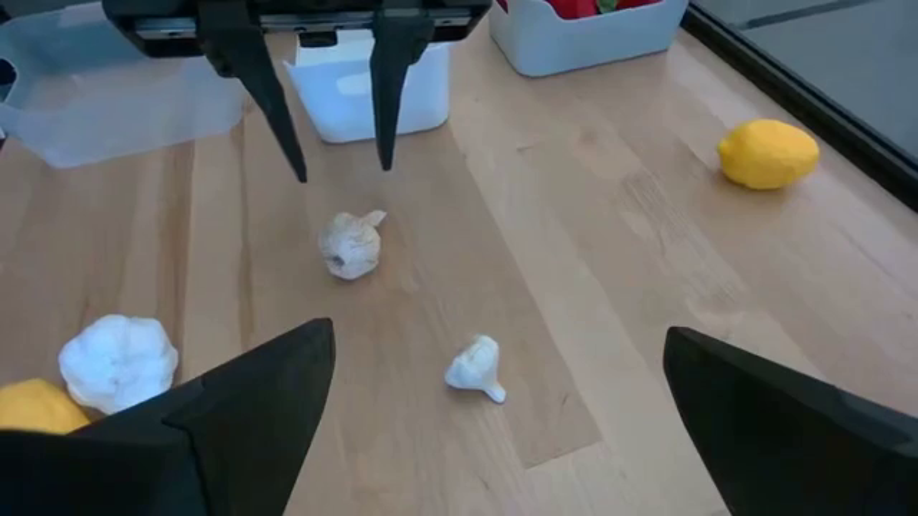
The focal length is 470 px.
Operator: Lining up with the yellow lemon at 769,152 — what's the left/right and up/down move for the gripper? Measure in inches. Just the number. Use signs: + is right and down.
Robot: [+8.5, -0.4]
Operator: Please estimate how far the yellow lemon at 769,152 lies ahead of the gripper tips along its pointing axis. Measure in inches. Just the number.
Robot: 9.9
